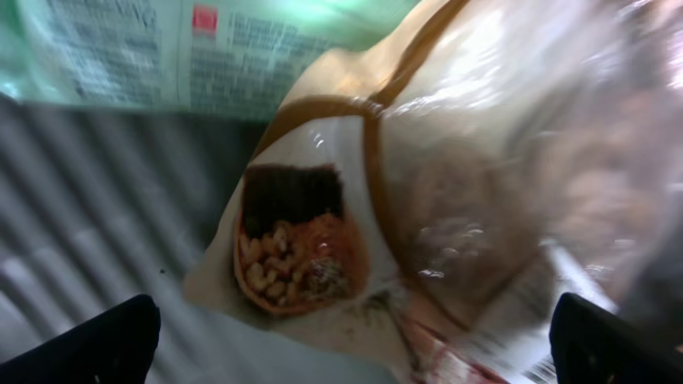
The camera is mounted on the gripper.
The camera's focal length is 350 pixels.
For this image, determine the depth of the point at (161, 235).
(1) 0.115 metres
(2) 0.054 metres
1
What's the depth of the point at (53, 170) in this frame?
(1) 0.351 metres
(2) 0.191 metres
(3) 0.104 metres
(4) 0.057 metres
3
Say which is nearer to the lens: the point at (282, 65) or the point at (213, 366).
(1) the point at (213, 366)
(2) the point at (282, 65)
2
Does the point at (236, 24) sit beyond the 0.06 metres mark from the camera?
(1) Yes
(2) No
1
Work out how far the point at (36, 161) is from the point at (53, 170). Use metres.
0.005 metres
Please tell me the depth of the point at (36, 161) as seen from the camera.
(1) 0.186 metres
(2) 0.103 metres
2
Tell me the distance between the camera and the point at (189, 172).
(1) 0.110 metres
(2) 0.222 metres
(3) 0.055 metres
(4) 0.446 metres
1
